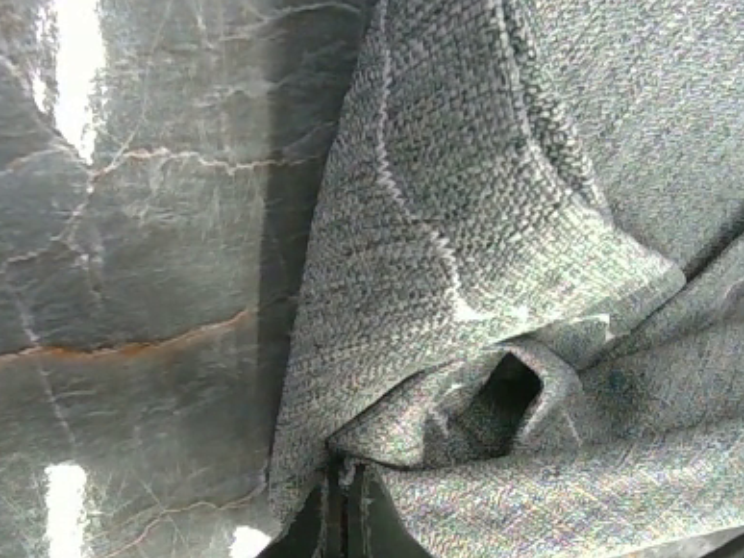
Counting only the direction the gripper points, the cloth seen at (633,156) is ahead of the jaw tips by 5.5 centimetres.
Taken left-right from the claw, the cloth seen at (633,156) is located 5.9 centimetres right.
